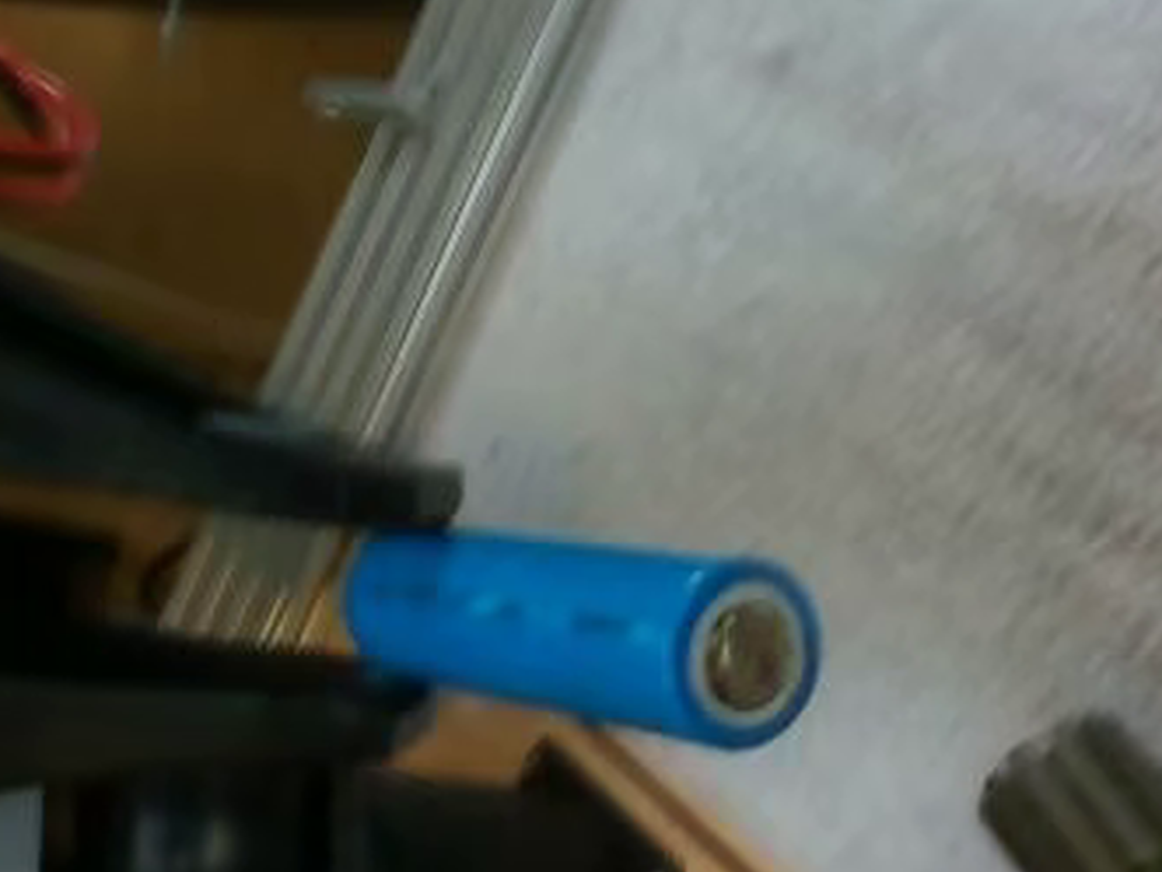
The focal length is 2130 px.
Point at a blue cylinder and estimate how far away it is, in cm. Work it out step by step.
Position in the image: (666, 642)
Opposite edges: (574, 712), (590, 545)
Span in pixels = √((590 - 574)² + (712 - 545)²) = 168 px
Actual span ≈ 1.7 cm
Distance = focal length · actual span / span in pixels = 2130 · 1.7 / 168 = 21.6 cm
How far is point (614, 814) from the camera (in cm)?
61.7
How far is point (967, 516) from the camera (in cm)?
54.8
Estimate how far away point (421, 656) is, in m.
0.23
